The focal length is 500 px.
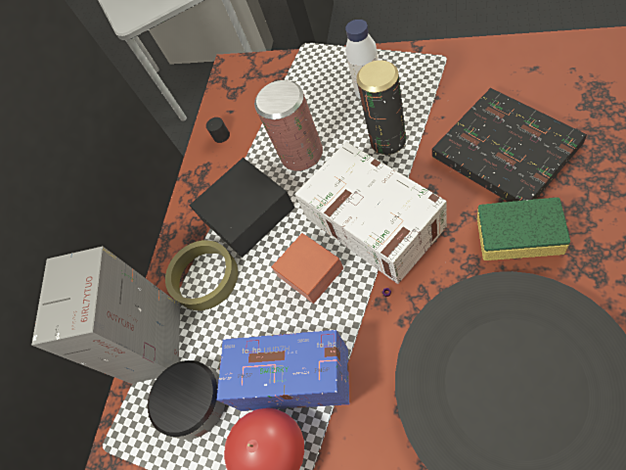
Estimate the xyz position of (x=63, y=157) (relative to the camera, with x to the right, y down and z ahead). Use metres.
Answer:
(-0.420, -0.131, 0.875)

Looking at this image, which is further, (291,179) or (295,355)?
(291,179)

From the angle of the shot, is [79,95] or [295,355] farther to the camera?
[79,95]

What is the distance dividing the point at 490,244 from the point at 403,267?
0.11 m

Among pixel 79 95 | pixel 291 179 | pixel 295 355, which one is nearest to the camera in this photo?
pixel 295 355

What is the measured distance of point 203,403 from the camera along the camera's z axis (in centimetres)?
56.9

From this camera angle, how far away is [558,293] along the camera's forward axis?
55.0cm

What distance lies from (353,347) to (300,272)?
0.365ft

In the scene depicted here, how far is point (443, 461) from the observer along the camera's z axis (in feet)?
1.64

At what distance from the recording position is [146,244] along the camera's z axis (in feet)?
3.61

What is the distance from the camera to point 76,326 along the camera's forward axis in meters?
0.49

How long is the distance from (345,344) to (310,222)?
180 mm

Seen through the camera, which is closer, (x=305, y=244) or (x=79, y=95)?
(x=305, y=244)

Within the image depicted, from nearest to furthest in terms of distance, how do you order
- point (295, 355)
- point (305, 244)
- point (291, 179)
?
1. point (295, 355)
2. point (305, 244)
3. point (291, 179)

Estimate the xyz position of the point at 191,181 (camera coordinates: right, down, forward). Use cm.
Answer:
(-18.6, -8.2, 78.1)

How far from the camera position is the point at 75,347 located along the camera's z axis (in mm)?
513

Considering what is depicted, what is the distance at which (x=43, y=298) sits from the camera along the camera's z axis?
51.8cm

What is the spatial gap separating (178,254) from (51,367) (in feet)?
1.17

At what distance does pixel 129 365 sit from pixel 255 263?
19.7 cm

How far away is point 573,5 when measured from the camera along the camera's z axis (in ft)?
6.57

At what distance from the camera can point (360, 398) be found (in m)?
0.56

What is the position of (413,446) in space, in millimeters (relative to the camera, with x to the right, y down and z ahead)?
(105, 220, 512)

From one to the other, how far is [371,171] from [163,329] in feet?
1.05
